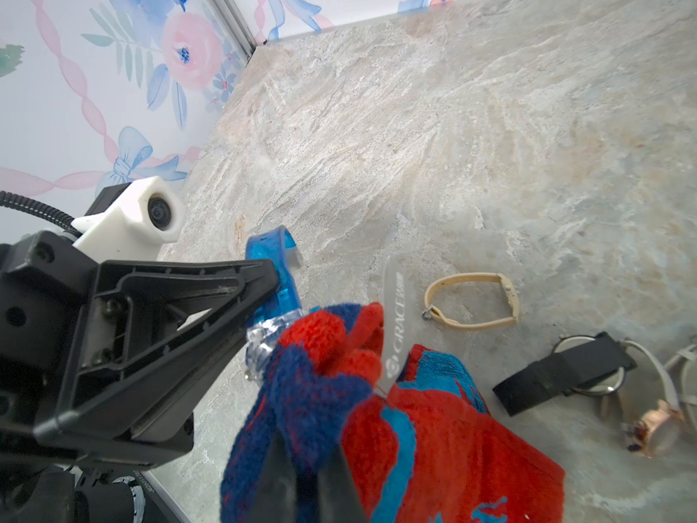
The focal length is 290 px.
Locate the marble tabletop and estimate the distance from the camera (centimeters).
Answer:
(503,136), 34.4 centimeters

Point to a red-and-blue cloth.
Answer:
(435, 430)

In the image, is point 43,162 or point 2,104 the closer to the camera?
point 2,104

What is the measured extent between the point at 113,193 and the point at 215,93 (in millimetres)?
588

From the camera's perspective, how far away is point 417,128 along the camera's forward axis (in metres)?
0.389

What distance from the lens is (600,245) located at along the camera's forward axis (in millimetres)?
275

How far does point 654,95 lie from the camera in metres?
0.308

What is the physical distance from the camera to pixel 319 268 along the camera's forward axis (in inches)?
14.01

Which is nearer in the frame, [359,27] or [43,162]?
[43,162]

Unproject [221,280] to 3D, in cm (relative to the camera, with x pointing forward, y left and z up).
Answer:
(11.7, 5.4, -0.7)

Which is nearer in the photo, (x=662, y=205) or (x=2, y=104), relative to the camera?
(x=662, y=205)

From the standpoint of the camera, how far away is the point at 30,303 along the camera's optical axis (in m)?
0.091

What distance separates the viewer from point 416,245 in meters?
0.328

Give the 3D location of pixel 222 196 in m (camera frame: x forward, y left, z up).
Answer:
(0.474, 0.215, 0.102)

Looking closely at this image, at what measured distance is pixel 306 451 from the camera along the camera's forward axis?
68 millimetres

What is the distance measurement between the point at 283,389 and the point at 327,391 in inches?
0.44

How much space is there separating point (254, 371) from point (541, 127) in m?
0.368

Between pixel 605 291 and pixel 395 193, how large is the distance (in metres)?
0.206

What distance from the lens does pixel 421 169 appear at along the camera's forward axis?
362 mm
